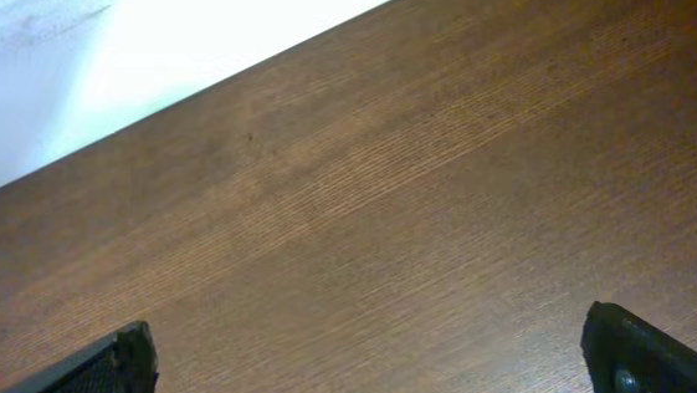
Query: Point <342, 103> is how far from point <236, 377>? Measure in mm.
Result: 225
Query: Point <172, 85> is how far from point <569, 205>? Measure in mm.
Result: 321
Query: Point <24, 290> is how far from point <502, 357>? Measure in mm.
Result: 371
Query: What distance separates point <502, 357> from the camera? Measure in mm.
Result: 287
